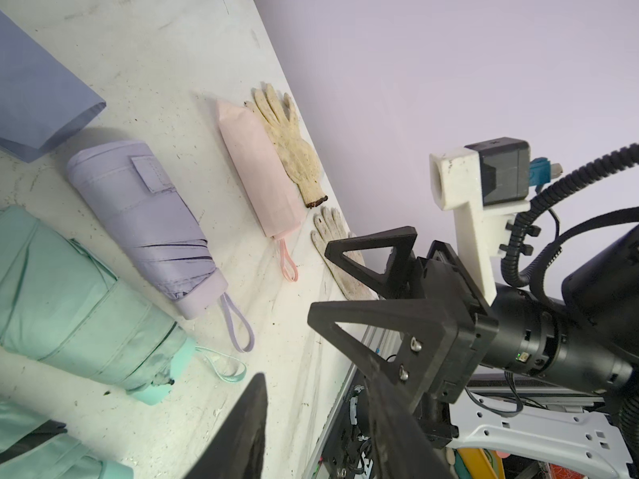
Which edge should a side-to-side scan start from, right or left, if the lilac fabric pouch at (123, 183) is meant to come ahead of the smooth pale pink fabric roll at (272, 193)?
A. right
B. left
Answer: B
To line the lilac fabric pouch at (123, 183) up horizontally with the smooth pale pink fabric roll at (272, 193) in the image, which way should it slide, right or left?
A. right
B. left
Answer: A
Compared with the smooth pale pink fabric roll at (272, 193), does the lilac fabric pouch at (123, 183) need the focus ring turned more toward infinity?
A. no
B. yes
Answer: A
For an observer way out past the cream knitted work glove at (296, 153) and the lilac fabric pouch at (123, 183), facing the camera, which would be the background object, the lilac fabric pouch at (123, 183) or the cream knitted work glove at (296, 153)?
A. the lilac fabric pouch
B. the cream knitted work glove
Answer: A
